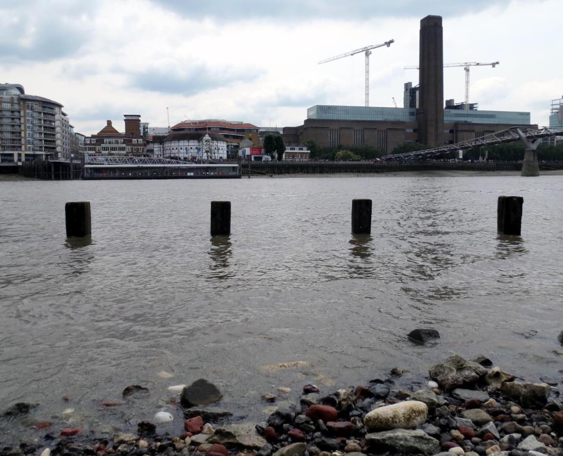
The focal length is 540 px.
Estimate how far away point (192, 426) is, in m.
4.633
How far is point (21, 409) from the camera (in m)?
4.984
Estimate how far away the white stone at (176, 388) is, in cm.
548.8
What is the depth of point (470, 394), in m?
5.160
